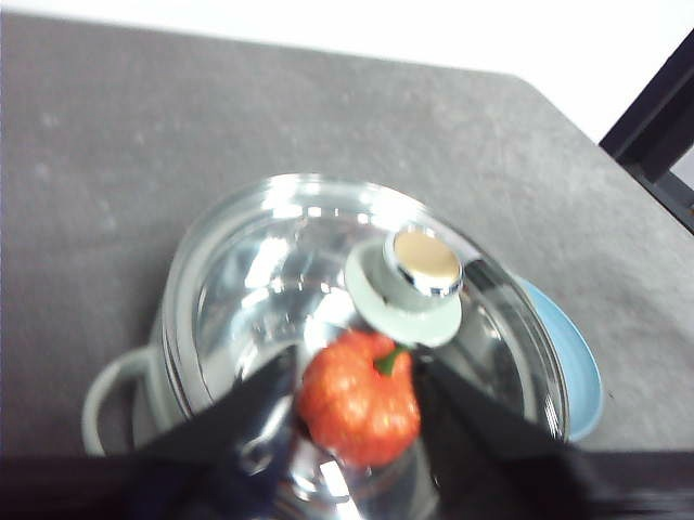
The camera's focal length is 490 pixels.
Operator: Determine whether the point at [462, 212] is located at a distance greater than 150 cm from the camera. True or false?
Robot: False.
Operator: Determine whether the point at [390, 61] is located at a distance greater than 50 cm from the camera. True or false?
Robot: True.
Operator: Determine whether the orange pumpkin at [360, 402] is located at a distance greater than 50 cm from the camera. True or false?
Robot: False.
Operator: Determine whether the point at [530, 399] is located at a distance greater than 59 cm from the camera. True or false?
Robot: False.
Operator: Determine whether the point at [555, 29] is located at a distance greater than 80 cm from the camera. True or false?
Robot: True.
Operator: Determine whether the point at [526, 386] is located at a distance greater than 20 cm from the camera. True or false?
Robot: True.
